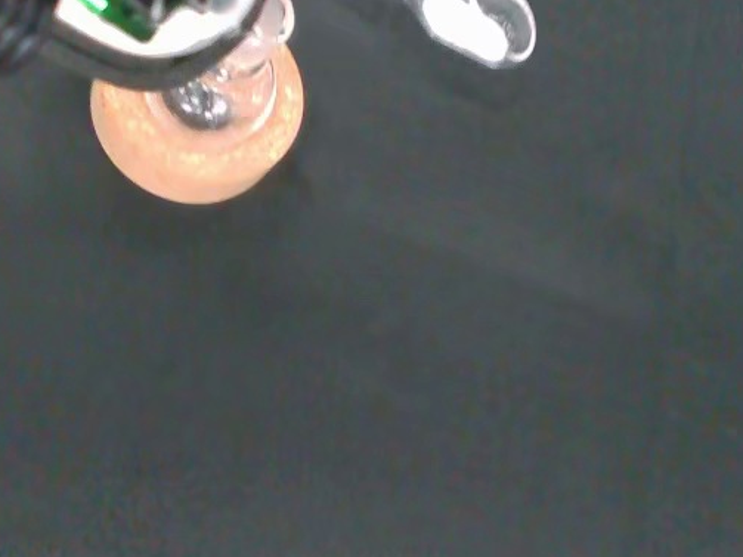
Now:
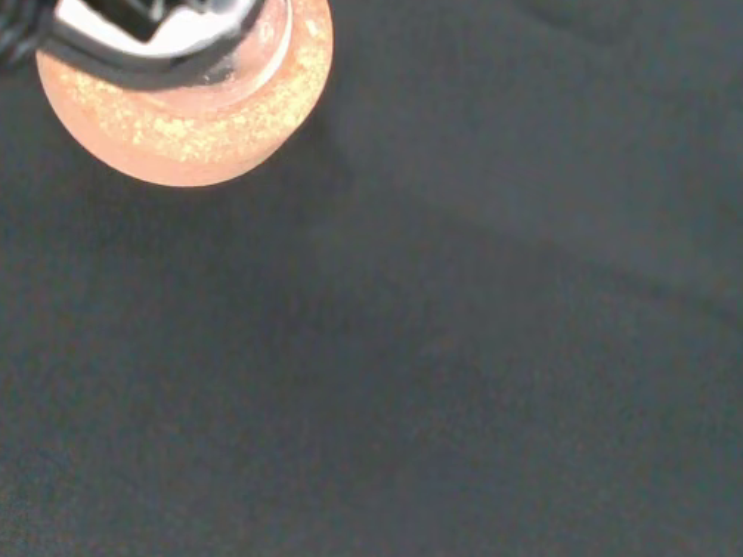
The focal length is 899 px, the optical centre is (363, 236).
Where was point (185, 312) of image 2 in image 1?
[194, 295]
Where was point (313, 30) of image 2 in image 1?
[290, 94]
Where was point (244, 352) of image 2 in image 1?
[237, 325]
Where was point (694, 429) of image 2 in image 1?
[570, 395]
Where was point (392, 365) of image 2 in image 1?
[344, 339]
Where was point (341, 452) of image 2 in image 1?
[308, 401]
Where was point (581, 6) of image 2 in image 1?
[483, 85]
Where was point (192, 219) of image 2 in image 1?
[200, 229]
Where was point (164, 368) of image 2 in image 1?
[179, 335]
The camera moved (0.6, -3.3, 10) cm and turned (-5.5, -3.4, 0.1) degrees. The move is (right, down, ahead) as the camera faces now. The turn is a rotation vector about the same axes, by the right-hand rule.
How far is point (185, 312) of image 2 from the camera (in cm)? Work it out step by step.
Match in image 1: (194, 295)
Lens distortion: small
Without the rotation = (194, 295) rotated by (5.5, 3.4, -0.1) degrees = (249, 209)
Disparity in y = 209 - 312 = -103 px
Pixels from centre = 209 - 236 = -27 px
Depth = (focal length * move down - pixels from centre * move ahead) / disparity = (899 * (-3.3) - (-27) * 10) / (-103) = (-2966.7 - (-270)) / (-103) = -2696.7 / (-103) = 26.2 cm
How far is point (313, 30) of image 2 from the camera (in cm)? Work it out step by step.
Match in image 1: (290, 94)
Lens distortion: small
Without the rotation = (290, 94) rotated by (5.5, 3.4, -0.1) degrees = (342, 5)
Disparity in x = 342 - 313 = 29 px
Pixels from centre = 342 - 363 = -21 px
Depth = (focal length * move right - pixels from centre * move ahead) / disparity = (899 * 0.6 - (-21) * 10) / 29 = (539.4 - (-210)) / 29 = 749.4 / 29 = 25.8 cm
